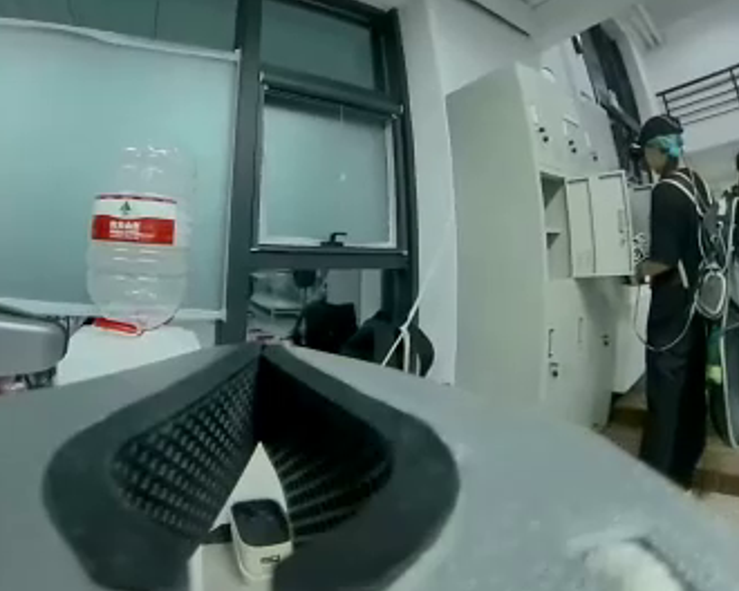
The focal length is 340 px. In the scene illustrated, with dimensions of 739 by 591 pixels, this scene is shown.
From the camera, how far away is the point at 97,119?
0.894 m

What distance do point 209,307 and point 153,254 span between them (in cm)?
74.2

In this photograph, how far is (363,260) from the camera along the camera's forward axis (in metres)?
1.617

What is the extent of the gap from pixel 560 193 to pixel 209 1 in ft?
6.200

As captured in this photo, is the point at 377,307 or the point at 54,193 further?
the point at 377,307

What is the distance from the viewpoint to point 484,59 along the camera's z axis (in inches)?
67.84

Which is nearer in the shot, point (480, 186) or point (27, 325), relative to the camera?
point (27, 325)

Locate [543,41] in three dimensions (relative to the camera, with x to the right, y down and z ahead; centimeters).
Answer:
(144.8, -173.4, 208.7)

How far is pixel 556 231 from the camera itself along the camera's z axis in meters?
1.367

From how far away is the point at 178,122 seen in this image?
1.092m

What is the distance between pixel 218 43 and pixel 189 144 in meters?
0.587

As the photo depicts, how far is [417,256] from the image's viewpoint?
173.5 centimetres

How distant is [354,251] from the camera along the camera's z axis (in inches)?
62.26

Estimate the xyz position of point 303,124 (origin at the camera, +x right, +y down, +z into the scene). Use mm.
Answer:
(-282, -792, 1429)

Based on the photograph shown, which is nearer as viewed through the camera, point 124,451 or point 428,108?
point 124,451

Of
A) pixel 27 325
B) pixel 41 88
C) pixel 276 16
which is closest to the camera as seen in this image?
pixel 27 325

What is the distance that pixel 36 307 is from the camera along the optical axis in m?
0.888

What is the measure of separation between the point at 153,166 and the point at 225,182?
0.738 metres

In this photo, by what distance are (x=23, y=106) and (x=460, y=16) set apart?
2342 millimetres

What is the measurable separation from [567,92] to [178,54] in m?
1.866

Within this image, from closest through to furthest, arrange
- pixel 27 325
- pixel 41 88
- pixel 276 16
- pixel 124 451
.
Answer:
1. pixel 124 451
2. pixel 27 325
3. pixel 41 88
4. pixel 276 16

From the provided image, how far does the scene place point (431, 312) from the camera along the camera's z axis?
1.610m

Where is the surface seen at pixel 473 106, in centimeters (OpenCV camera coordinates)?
(50.5, -79.2, 138.1)
